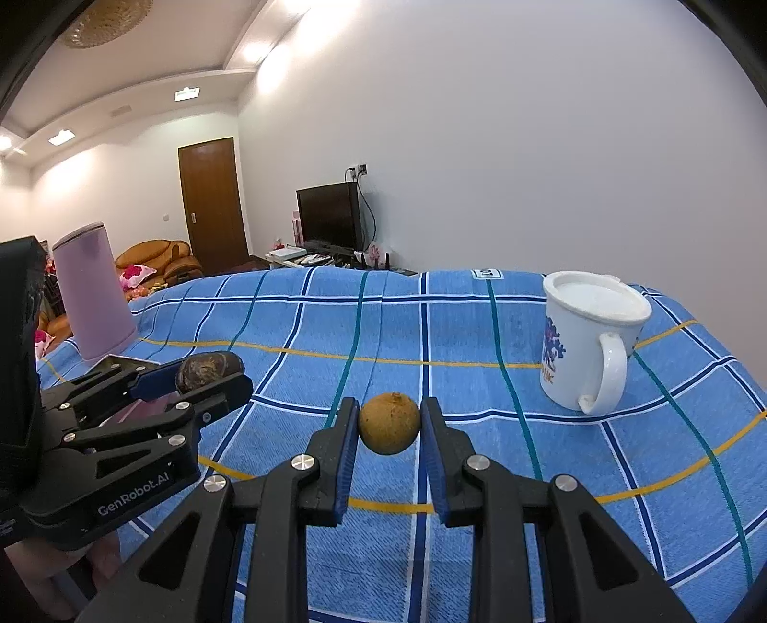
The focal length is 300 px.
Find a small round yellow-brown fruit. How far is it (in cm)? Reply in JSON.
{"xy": [389, 418], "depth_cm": 10.7}
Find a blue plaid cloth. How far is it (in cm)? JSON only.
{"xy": [305, 314], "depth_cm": 34.8}
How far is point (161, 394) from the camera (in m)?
0.14
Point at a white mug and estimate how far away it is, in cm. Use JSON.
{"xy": [595, 317], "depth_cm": 16.3}
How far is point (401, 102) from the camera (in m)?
1.23
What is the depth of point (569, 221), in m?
0.90
